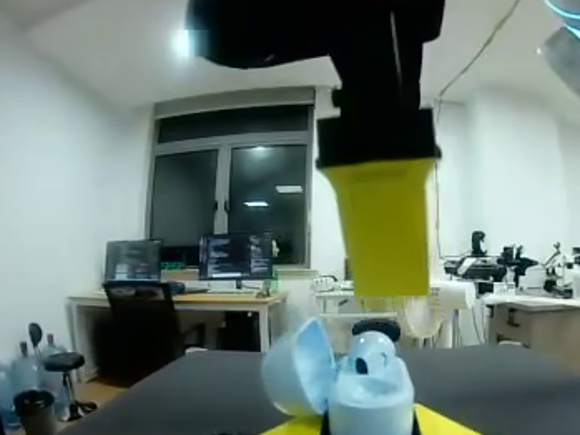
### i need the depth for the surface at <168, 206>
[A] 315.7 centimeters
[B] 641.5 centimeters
A

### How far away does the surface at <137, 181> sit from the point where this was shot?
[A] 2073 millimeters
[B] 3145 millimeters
B

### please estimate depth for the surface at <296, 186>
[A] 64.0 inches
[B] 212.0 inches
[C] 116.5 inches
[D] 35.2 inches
C

